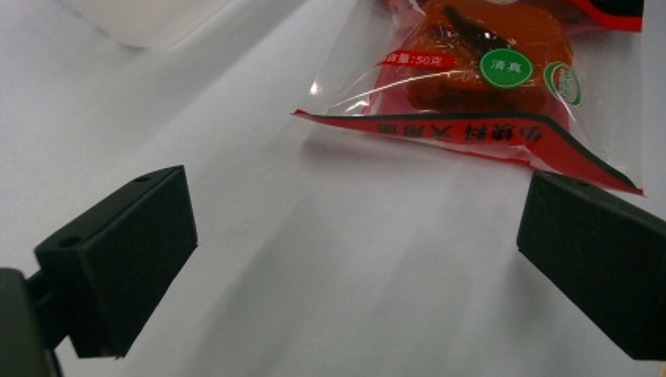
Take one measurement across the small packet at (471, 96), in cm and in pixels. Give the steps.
Real span ≈ 13.5 cm
Opposite edges: (308, 96), (638, 96)
Span in pixels = 638 - 308 = 330 px
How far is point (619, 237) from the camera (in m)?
0.065
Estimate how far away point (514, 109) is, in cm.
11.5
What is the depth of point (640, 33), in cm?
14.9
